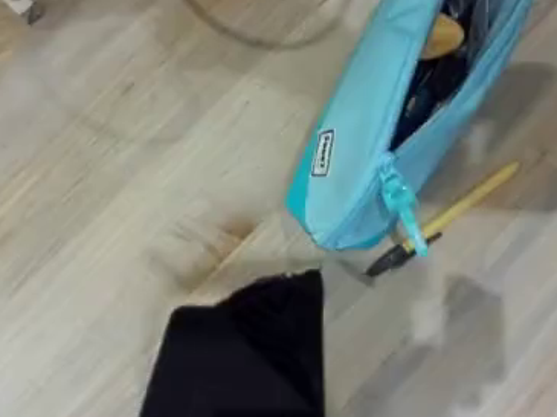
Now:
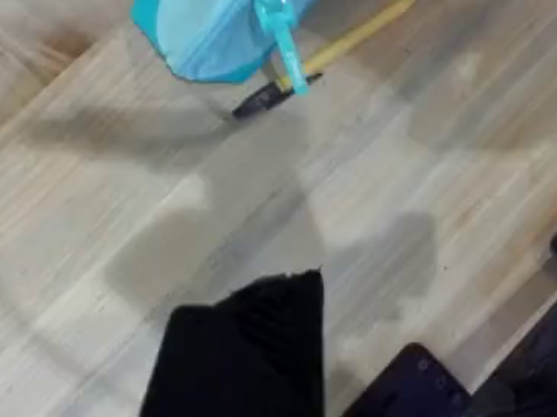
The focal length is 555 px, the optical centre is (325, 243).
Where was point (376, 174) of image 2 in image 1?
[498, 318]
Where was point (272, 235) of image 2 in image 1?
[405, 378]
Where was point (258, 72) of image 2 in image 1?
[386, 238]
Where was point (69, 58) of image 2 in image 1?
[239, 240]
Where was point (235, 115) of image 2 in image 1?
[368, 274]
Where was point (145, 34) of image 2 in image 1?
[296, 217]
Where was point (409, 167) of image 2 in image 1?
[531, 309]
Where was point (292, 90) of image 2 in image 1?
[414, 251]
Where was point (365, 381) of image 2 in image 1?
out of view
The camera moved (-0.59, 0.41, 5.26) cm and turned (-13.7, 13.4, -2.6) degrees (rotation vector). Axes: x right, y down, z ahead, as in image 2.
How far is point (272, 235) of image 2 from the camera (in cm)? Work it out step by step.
In image 1: (405, 378)
Lens distortion: small
With the camera's turn undone = (405, 378) rotated by (13.7, -13.4, 2.6) degrees = (271, 242)
Disparity in y = 242 − 235 = 7 px, too small to triangulate
Depth ≈ 37.3 cm
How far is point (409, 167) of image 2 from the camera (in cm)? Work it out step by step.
In image 1: (531, 309)
Lens distortion: small
With the camera's turn undone = (531, 309) rotated by (13.7, -13.4, 2.6) degrees = (392, 181)
Disparity in x = 392 − 409 = -17 px
Pixels from centre = 392 − 325 = 67 px
Depth = (focal length × move right − pixels from centre × move ahead) ÷ disparity = (555 × (-0.59) − 67 × 5.26) ÷ (-17) = (-327.45 − 352.42) ÷ (-17) = -679.87 ÷ (-17) = 40.0 cm
